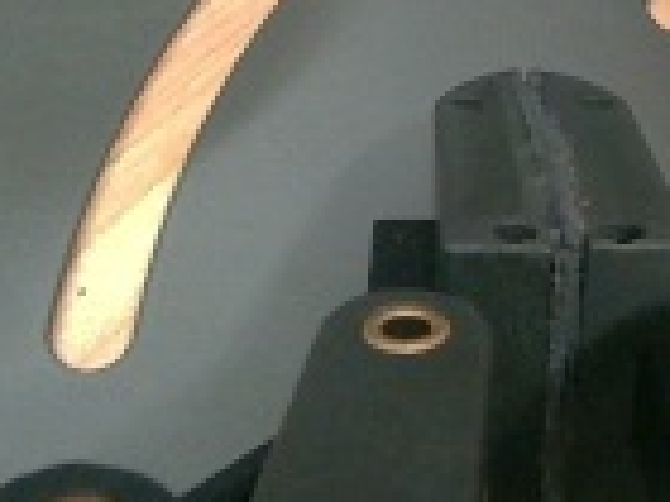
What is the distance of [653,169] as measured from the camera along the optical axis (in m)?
0.08

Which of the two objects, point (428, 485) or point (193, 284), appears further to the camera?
point (193, 284)

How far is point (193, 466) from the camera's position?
101 millimetres

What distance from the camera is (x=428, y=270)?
0.09 m

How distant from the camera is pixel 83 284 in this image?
0.352 ft

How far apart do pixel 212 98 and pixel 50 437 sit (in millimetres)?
39

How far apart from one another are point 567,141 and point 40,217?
55mm

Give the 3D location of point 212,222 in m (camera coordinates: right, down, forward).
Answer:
(-0.013, -0.003, 0.111)

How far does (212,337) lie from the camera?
0.11 m

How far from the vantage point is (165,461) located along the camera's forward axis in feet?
0.33

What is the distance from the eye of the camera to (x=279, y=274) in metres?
0.11

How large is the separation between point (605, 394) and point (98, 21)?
0.237 ft

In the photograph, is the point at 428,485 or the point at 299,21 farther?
the point at 299,21

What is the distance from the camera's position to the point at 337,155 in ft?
0.37

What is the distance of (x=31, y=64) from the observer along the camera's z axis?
0.12 m

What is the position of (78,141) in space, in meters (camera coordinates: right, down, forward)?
(-0.027, -0.012, 0.113)

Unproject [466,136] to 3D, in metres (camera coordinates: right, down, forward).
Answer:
(0.012, -0.010, 0.090)

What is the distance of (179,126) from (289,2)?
2.1 centimetres

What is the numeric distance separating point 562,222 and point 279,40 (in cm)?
5.2
